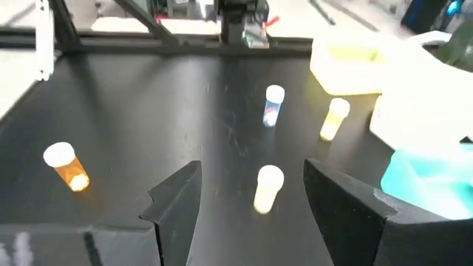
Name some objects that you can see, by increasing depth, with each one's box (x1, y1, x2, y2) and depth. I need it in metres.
- white plastic bin: [370, 41, 473, 149]; 0.304 m
- turquoise plastic bin: [381, 144, 473, 219]; 0.329 m
- yellow plastic bin: [310, 27, 401, 95]; 0.527 m

